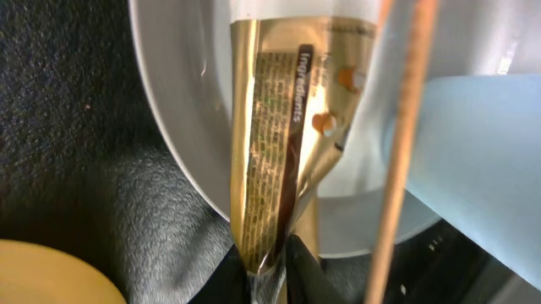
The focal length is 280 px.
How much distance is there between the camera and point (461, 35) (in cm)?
13.6

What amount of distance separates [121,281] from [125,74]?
0.269 ft

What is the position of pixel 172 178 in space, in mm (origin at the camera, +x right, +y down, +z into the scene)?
(-38, 10, 106)

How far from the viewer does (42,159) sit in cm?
8.7

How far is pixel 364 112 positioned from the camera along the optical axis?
0.412 feet

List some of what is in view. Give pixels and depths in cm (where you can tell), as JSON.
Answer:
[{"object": "plate", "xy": [187, 127], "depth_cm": 9.1}, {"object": "wrapper", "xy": [275, 152]}, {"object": "chopsticks", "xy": [401, 170]}]

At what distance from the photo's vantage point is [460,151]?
0.098 meters

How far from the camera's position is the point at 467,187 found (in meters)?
0.093

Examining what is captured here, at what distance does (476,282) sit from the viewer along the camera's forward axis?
0.188m

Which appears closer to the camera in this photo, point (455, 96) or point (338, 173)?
point (455, 96)

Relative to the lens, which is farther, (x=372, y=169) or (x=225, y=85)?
(x=372, y=169)

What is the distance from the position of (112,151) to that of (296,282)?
75mm

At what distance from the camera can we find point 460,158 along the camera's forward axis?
0.097 metres

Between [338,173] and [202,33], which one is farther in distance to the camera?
[338,173]

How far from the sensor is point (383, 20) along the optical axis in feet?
0.375

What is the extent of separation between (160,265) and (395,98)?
0.127 meters

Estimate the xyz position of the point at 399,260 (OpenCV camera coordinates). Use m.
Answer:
(0.084, 0.071, 0.178)
